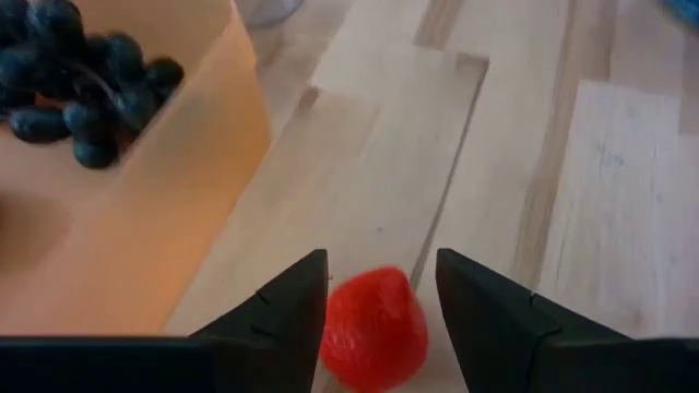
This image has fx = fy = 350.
<question>Taking depth into account, what's the distance between point column 282, row 88 and the small red strawberry near column 375, row 326?
(A) 0.303 m (B) 0.139 m</question>
<answer>B</answer>
<question>Estimate, in the real 3D scene, the distance from point column 530, row 207 to the orange tray near column 164, row 187.
(A) 0.346 m (B) 0.222 m (C) 0.540 m (D) 0.142 m</question>
<answer>D</answer>
<question>Identify the one closer to the camera: the orange tray near column 164, row 187 or point column 530, row 207.
(A) point column 530, row 207 (B) the orange tray near column 164, row 187</question>
<answer>B</answer>
<question>the depth at point column 369, row 109?
(A) 1.426 m (B) 0.181 m (C) 0.360 m (D) 0.716 m</question>
<answer>B</answer>
